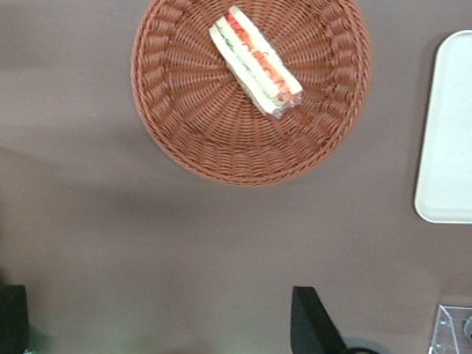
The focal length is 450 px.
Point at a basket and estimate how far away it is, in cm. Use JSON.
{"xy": [197, 111], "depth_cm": 60.7}
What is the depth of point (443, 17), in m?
0.567
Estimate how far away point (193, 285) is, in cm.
69.4
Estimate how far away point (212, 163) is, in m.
0.596
